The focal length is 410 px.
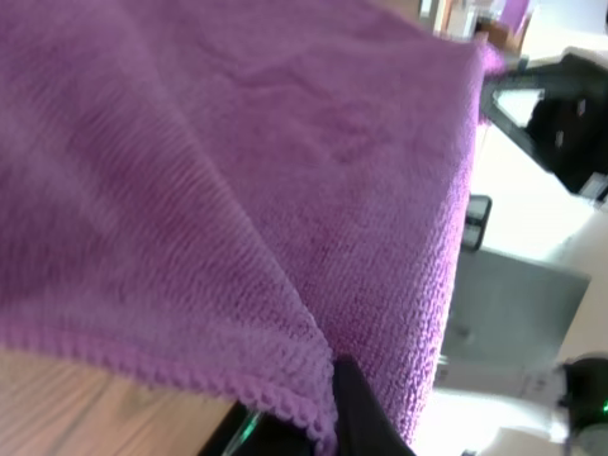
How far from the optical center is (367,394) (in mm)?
72

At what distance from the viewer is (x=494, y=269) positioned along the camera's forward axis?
108.61 inches

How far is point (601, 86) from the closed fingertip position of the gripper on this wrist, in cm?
23.3

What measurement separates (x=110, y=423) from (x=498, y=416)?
1.250 ft

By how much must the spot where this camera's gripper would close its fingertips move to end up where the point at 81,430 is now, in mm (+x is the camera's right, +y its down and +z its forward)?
(-144, 94, 170)

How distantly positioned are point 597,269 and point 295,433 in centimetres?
317.5

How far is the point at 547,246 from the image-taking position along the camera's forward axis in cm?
267.3

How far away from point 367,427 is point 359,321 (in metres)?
0.063

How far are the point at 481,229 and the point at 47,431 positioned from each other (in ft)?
5.911

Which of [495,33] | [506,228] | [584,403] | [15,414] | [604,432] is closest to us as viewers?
[15,414]

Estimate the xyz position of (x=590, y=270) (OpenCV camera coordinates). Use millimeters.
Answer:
(1880, 278, 2593)

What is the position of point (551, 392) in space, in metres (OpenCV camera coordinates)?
(0.263, 0.175, 0.422)

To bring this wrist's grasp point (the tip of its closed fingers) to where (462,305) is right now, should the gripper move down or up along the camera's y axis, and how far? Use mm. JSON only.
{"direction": "down", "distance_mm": 506}

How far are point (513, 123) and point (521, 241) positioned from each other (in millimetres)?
2812

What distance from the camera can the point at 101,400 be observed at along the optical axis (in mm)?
275

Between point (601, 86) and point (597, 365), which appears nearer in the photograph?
point (601, 86)

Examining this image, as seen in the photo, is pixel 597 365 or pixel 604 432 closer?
pixel 604 432

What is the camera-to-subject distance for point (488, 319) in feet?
9.017

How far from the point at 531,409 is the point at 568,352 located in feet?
8.956

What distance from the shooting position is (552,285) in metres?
2.652

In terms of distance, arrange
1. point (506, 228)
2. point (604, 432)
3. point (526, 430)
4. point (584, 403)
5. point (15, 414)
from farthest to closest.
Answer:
point (506, 228) > point (526, 430) > point (584, 403) > point (604, 432) > point (15, 414)

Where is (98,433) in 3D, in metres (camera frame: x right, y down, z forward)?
(-0.138, 0.139, 0.280)

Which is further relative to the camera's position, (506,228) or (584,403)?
(506,228)

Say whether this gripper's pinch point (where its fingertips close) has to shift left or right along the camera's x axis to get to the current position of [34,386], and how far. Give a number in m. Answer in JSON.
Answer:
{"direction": "left", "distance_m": 0.146}

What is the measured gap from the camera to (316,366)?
0.085 metres

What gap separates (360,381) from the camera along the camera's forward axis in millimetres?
77

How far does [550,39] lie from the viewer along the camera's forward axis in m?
2.301
